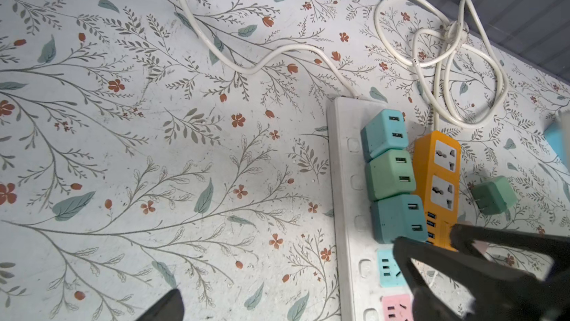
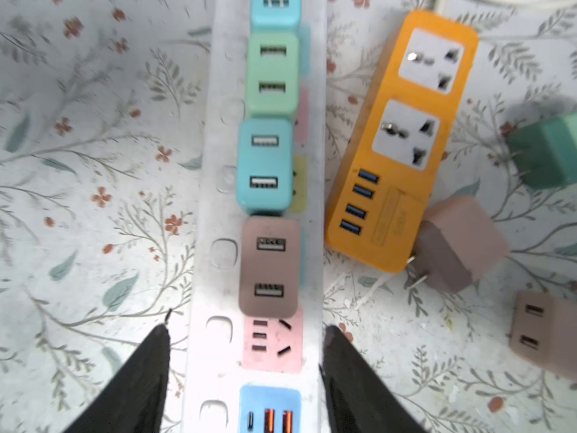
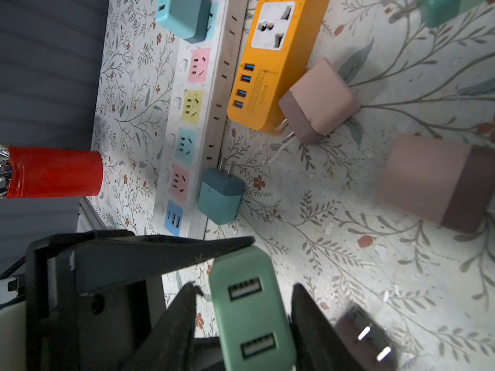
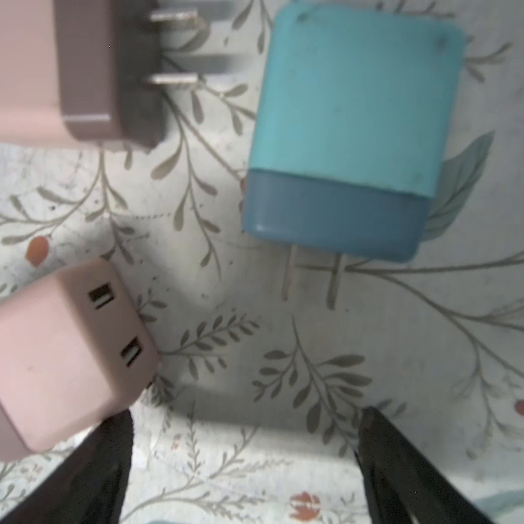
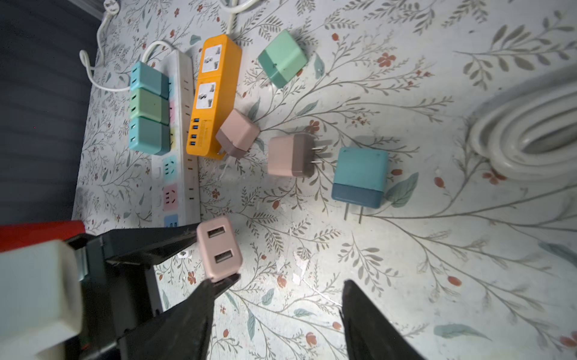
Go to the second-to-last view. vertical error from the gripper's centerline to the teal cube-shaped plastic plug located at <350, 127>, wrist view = 3.3 inches up
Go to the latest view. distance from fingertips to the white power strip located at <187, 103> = 12.6 inches
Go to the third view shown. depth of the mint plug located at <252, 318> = 3.1 inches
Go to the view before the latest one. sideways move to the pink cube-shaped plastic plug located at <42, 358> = 2.2 inches left
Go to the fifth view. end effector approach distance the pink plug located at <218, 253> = 1.8 inches
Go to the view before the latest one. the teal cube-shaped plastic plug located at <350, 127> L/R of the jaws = right
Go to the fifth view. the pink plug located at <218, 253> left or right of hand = left
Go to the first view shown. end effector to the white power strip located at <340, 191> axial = 6.1 inches
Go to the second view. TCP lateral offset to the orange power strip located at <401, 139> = 3.7 inches right
